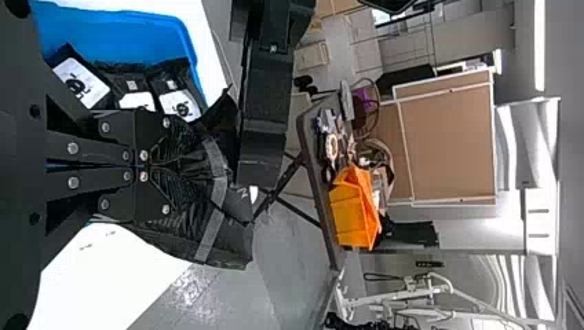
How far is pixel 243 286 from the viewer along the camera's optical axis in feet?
6.380

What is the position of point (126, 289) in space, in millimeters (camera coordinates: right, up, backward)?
(-256, -189, -444)

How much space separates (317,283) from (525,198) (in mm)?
2914

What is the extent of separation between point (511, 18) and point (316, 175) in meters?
4.511

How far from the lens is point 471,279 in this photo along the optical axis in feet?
14.338

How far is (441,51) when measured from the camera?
445.8 centimetres

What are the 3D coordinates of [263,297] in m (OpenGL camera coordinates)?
(-0.236, -0.962, -2.134)

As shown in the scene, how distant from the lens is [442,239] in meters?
4.582

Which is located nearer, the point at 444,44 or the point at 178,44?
the point at 178,44

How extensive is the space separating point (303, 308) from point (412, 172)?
1897mm

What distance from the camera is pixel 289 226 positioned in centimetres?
263.9

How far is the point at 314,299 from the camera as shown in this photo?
2.902 meters

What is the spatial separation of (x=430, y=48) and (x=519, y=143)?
1.858m

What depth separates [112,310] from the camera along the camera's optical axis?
1.384ft

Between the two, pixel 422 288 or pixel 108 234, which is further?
pixel 422 288

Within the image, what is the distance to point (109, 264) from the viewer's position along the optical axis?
42.6cm

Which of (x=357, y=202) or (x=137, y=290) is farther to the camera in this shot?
(x=357, y=202)

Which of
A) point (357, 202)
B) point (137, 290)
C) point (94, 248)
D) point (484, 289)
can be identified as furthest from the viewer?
point (484, 289)

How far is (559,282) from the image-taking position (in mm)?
3948

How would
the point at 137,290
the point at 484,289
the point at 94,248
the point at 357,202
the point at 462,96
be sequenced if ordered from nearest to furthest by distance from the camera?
the point at 94,248
the point at 137,290
the point at 357,202
the point at 462,96
the point at 484,289

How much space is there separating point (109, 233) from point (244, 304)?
171.2cm

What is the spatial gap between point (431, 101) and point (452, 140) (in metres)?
0.485

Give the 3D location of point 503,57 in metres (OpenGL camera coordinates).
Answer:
(2.993, 1.549, -4.292)
